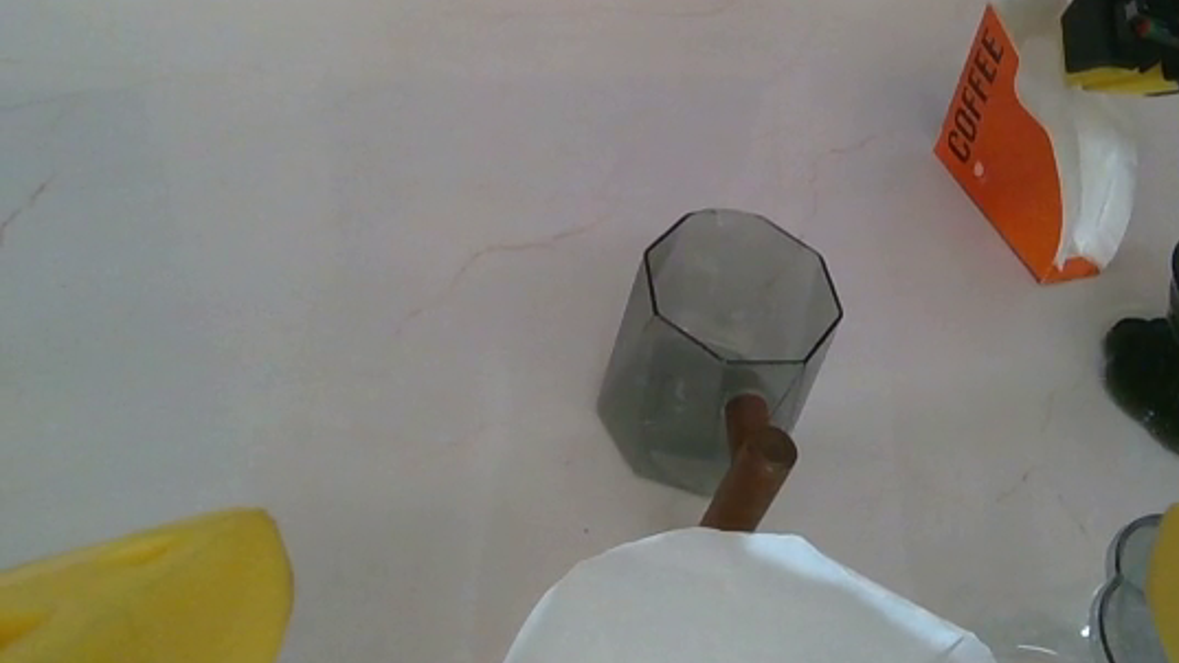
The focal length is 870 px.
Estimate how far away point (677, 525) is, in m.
0.374
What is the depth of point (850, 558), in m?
0.381
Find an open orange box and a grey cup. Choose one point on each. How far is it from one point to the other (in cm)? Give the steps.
Open orange box: pixel (995, 156), depth ≈ 54.9 cm
Grey cup: pixel (721, 354), depth ≈ 32.2 cm
Gap across the image ≈ 20.2 cm
Depth gap = 54.9 - 32.2 = 22.7 cm
Distance = √(gap across the image² + depth gap²) = √(20.2² + 22.7²) = 30.4 cm
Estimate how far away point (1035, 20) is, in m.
0.515
